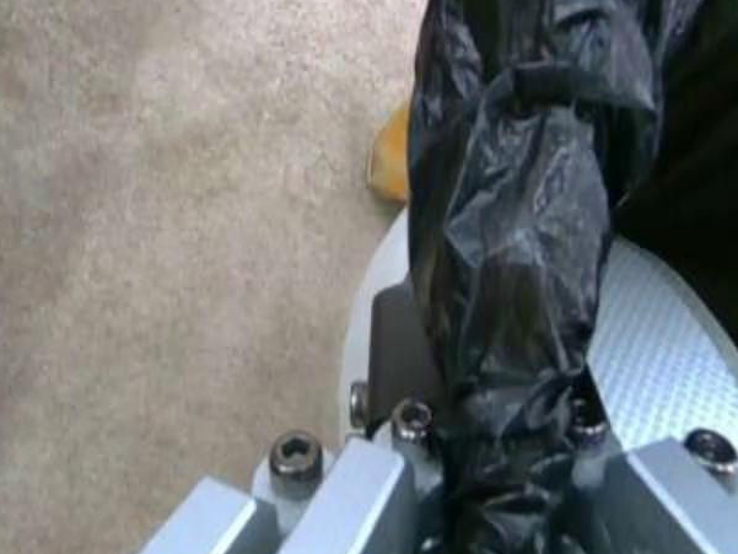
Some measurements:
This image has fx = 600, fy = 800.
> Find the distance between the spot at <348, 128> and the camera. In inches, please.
20.3 inches.
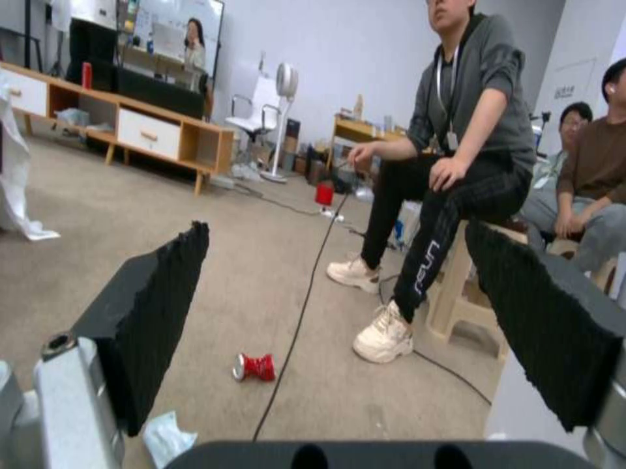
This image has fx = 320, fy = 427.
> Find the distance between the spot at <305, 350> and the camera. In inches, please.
41.3 inches.
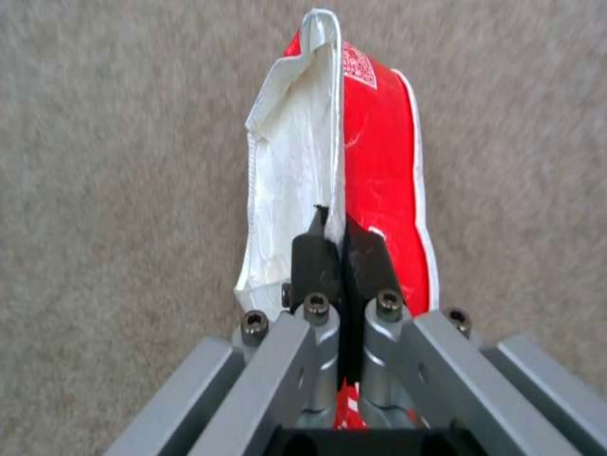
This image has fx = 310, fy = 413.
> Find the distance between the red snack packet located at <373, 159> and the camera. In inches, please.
6.0 inches.
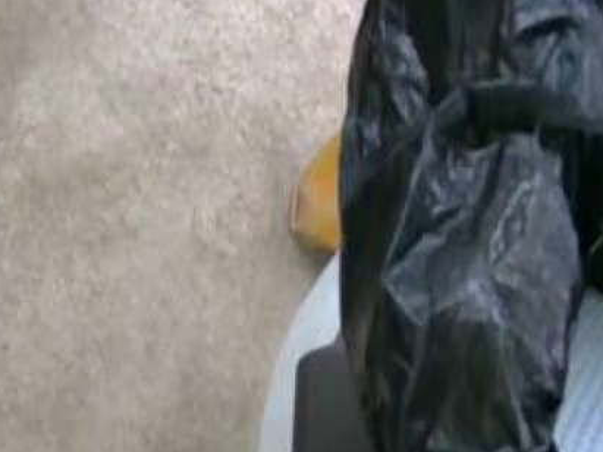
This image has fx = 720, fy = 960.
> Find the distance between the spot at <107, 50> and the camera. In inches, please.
19.9 inches.
